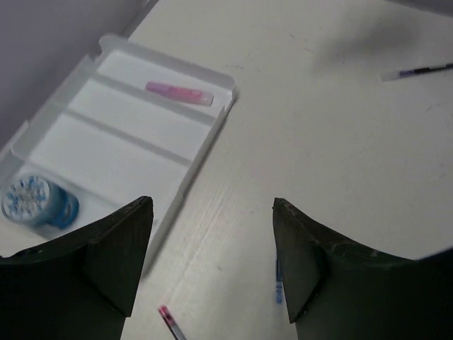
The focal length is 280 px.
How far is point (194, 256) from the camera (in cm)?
38.3
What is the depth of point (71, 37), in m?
0.462
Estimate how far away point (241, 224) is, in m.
0.398
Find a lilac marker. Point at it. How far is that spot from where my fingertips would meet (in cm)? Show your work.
Where the fingertips would meet: at (211, 204), depth: about 14.9 cm
Lilac marker: at (191, 95), depth: about 47.5 cm
Forward = object depth - fingertip depth = 47.5 - 14.9 = 32.6 cm
Right of the fingertips: about -4.5 cm
Down from the fingertips: about -14.8 cm
Straight-line distance = sqrt(forward^2 + right^2 + down^2) = sqrt(32.6^2 + (-4.5)^2 + (-14.8)^2) = 36.1 cm
